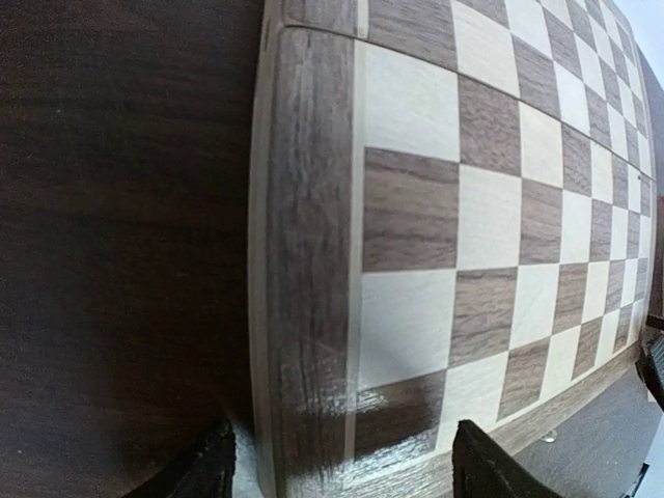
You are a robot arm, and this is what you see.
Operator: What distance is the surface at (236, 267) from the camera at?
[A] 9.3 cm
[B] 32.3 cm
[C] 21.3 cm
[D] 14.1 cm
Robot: A
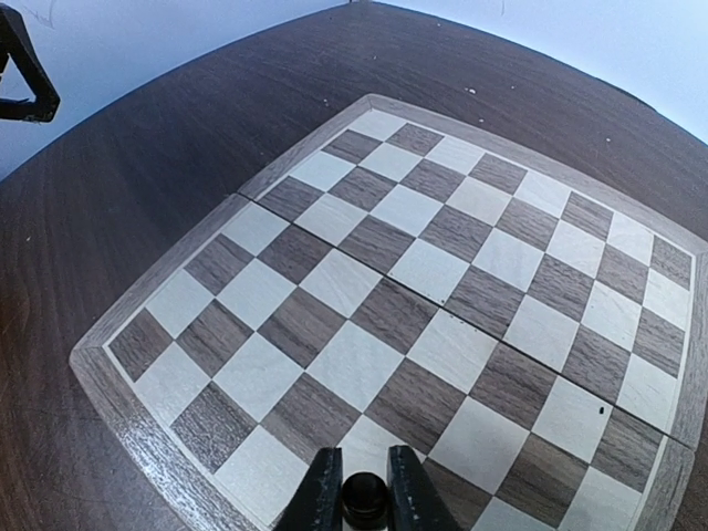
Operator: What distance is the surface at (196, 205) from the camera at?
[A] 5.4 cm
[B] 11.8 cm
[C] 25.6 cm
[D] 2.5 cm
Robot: C
